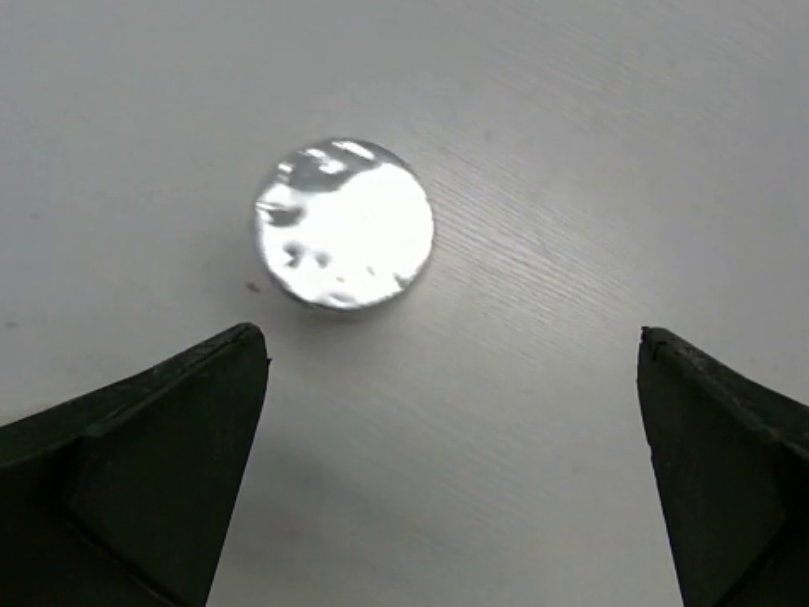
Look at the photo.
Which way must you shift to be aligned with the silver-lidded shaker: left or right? To center on the silver-lidded shaker, the arm must translate left.
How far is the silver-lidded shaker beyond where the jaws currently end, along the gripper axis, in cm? Along the tool axis, the silver-lidded shaker sits beyond the tool tip by 6.4 cm.
